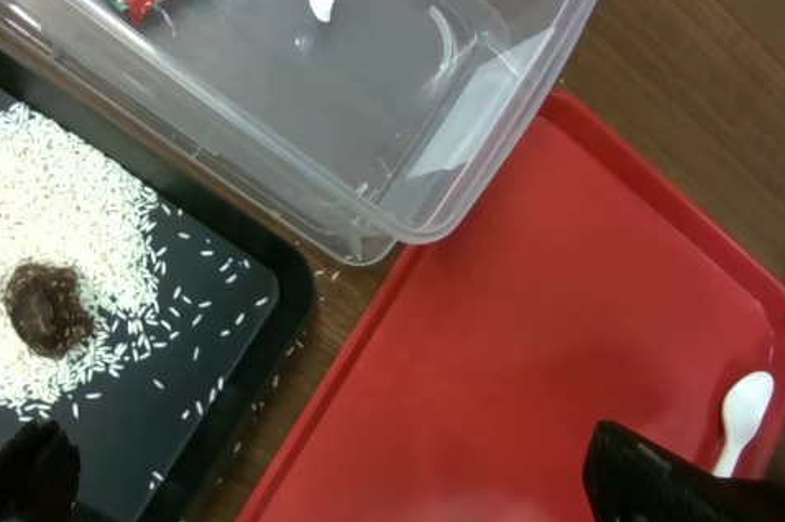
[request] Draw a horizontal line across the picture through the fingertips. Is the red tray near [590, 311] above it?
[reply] Yes.
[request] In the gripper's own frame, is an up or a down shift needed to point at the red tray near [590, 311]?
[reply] Down.
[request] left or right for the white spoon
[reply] Right.
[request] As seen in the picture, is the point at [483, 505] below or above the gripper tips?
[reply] Below.
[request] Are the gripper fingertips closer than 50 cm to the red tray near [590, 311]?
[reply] Yes.
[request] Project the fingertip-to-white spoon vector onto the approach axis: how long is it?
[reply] 21.7 cm.
